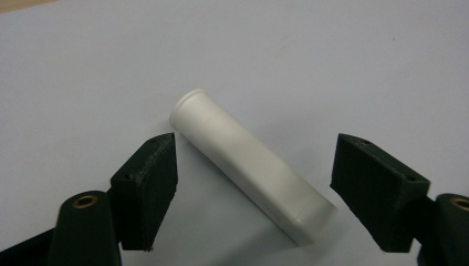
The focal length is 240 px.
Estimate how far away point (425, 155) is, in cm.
14.5
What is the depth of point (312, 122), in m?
0.154
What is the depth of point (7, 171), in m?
0.130
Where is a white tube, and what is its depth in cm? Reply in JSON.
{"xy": [285, 196], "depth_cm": 10.8}
